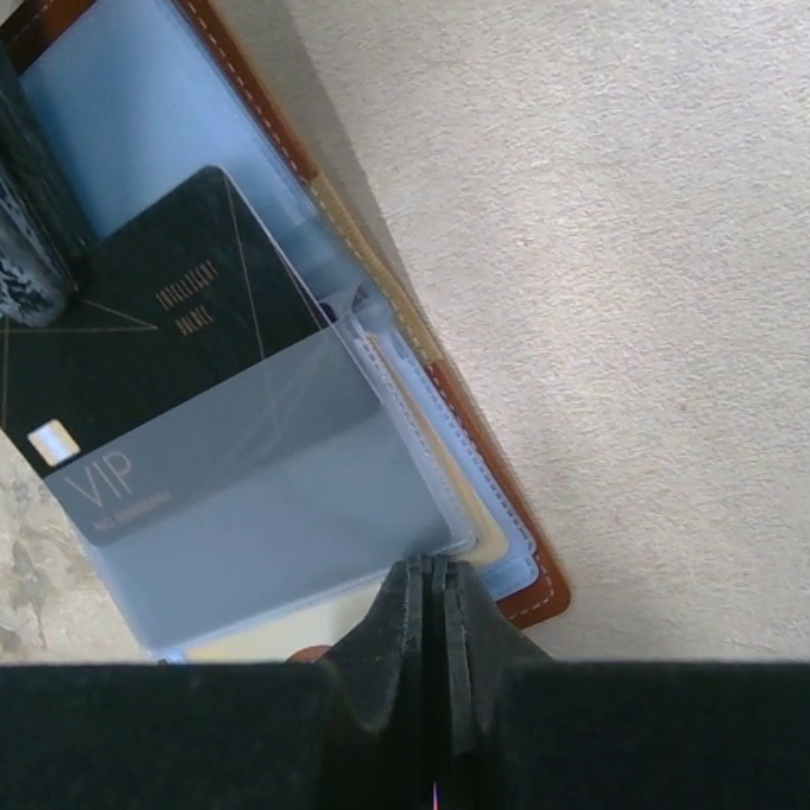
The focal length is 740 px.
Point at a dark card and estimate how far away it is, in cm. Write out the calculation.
Location: (193, 307)
Endpoints: (91, 273), (181, 402)
Size in the image = √((181 − 91)² + (402 − 273)²) = 157 px
Physical size ≈ 2.9 cm
Distance = focal length × physical size ÷ size in the image = 740 × 2.9 ÷ 157 = 13.7 cm
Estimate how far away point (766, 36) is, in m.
0.123
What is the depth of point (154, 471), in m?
0.155
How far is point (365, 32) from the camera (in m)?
0.142
